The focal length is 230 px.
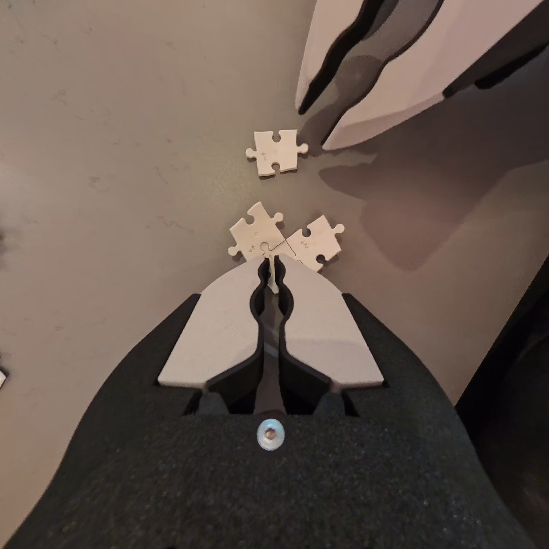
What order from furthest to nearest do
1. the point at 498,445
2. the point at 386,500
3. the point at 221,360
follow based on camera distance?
the point at 498,445 > the point at 221,360 > the point at 386,500

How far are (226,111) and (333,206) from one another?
0.09m

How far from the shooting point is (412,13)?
15.5 cm

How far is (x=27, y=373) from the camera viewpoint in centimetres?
14.1

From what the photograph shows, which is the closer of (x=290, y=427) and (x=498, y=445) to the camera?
(x=290, y=427)

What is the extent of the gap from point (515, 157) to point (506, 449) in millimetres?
185

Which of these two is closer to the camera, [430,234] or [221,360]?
[221,360]

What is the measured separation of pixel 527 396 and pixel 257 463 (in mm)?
182

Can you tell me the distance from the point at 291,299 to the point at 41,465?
18.9cm

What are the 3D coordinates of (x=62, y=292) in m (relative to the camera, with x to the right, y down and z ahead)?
(-0.131, 0.011, 0.143)

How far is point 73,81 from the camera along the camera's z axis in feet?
0.48

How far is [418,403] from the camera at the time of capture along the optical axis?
58mm

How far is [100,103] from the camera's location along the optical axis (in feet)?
0.48

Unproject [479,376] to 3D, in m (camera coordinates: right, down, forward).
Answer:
(0.138, 0.069, 0.155)

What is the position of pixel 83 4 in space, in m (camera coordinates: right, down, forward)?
(-0.121, -0.171, 0.146)

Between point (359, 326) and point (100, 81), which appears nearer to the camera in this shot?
point (359, 326)

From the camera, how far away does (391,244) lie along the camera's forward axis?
0.15m

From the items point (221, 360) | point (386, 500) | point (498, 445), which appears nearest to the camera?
point (386, 500)

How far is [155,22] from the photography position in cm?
14.8

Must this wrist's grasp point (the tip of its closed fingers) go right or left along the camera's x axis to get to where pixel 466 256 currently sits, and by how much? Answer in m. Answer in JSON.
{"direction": "right", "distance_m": 0.131}

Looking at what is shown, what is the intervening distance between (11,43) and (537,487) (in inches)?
15.52

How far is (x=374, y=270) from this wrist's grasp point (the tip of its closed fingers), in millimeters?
68

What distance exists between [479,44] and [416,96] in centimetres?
2.1

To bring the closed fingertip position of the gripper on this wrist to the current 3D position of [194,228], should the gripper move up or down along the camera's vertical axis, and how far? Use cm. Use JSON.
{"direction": "up", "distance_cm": 2.0}

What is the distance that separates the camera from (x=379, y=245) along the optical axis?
15.3cm

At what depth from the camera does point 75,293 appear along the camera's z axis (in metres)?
0.14

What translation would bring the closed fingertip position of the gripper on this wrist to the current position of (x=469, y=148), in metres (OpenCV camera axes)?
(0.134, -0.075, 0.013)
